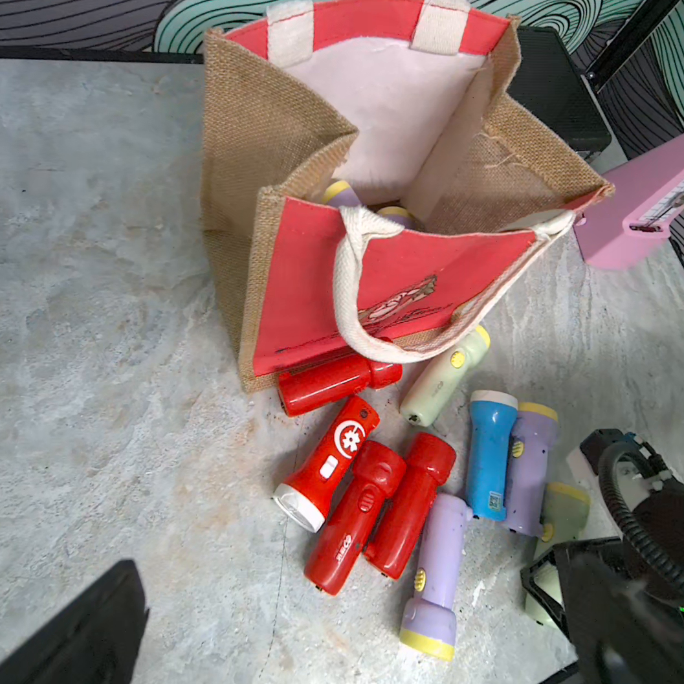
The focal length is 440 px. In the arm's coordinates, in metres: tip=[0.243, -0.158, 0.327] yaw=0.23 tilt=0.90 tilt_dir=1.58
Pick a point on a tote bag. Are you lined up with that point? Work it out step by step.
Tote bag: at (380, 283)
Where the gripper would land if lowered straight down: (256, 534)
Offset right in the image: about 0.058 m
Offset up in the image: about 0.147 m
Image right, in the arm's axes = (cos(yaw), sin(yaw)) = (cos(0.23), sin(0.23)) = (0.974, 0.228)
Image up, in the arm's axes = (-sin(yaw), cos(yaw)) = (-0.228, 0.974)
Move = offset right * image right + offset up * image up = 0.058 * (0.974, 0.228) + 0.147 * (-0.228, 0.974) = (0.023, 0.156) m
New position = tip + move = (0.243, -0.158) + (0.023, 0.156) = (0.266, -0.002) m
Distance to move = sqrt(0.023^2 + 0.156^2) = 0.158 m
Lined up (within 0.02 m)? 0.158 >= 0.02, so no
